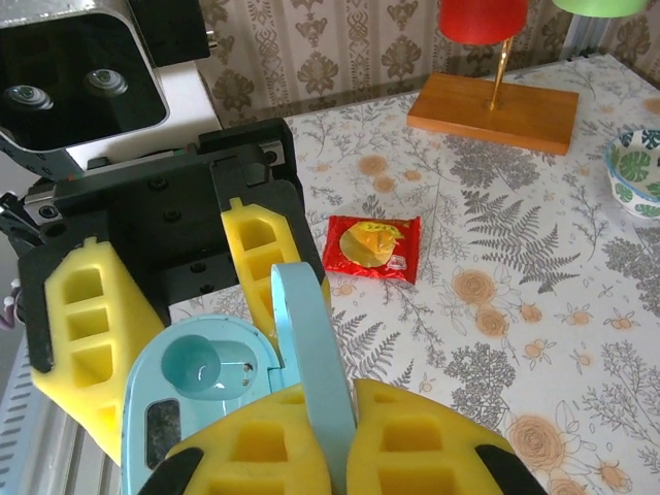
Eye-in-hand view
<question>Determine whether the gripper fingers lie to the left or right of the red snack packet at (373, 249) in image coordinates.</question>
<answer>Left.</answer>
<question>Looking at this image, if the gripper moves 0.4 m forward, will the fingertips travel beyond the red snack packet at (373, 249)?</question>
<answer>Yes.</answer>
<question>On screen, must the red snack packet at (373, 249) move down or up to reach the raised lid at (310, 341)?</question>
<answer>Down.</answer>
<question>If the robot picked up the red snack packet at (373, 249) and carried it to the raised lid at (310, 341), would that object end up farther from the camera or closer to it than where it started?</question>
<answer>Closer.</answer>
